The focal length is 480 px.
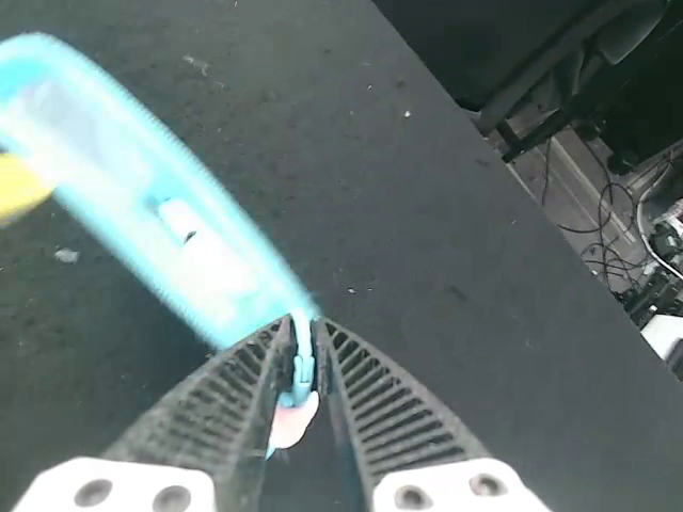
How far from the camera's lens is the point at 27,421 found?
0.282m

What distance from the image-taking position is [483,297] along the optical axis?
397mm

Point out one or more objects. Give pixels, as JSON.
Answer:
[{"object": "blue pouch", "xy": [160, 230]}]

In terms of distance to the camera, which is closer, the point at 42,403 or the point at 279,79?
the point at 42,403

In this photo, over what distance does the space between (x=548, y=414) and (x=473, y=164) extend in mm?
217

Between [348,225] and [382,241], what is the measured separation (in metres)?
0.030

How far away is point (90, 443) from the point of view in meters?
0.288

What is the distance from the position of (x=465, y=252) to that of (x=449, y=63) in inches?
15.31

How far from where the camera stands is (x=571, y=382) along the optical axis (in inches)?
15.56

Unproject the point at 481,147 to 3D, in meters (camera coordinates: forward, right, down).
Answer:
(0.446, 0.135, -0.095)

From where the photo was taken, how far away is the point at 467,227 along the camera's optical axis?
414 mm

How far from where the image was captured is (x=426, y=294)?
383 millimetres

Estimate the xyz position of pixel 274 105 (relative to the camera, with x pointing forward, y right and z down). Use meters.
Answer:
(0.399, -0.050, -0.121)

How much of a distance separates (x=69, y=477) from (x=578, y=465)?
1.308ft

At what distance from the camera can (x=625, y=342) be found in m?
0.421

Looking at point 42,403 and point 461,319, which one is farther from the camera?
point 461,319

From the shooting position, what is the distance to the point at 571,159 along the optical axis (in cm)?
155.3
